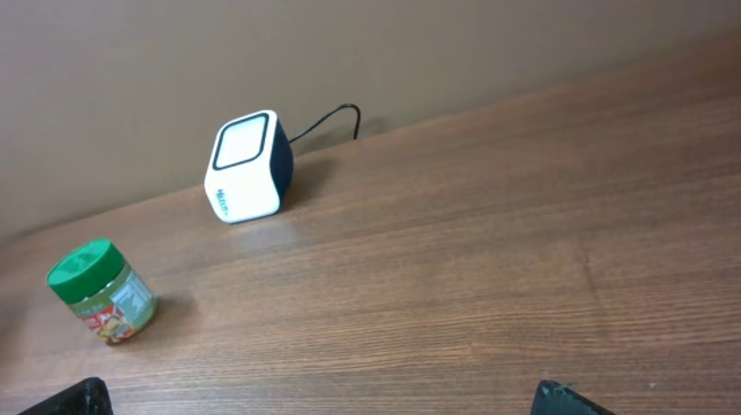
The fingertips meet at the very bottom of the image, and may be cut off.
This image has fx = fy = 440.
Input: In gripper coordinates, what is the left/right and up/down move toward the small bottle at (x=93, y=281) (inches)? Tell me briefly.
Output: Move the gripper 8.0 inches left and 4.8 inches down.
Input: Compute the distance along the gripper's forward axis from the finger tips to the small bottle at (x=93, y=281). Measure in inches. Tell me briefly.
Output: Roughly 10.3 inches.
